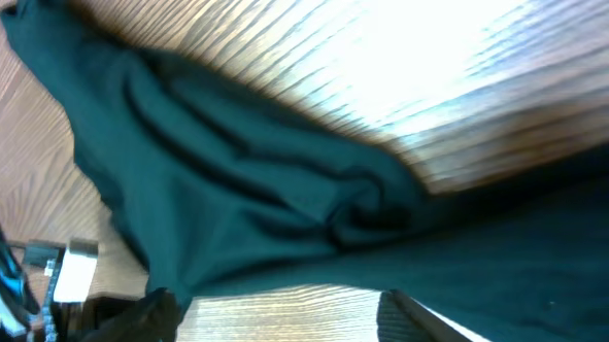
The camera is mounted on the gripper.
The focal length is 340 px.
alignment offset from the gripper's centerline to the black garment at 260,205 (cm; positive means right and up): (-1.2, -3.9)
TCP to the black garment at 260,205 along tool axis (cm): 13.4
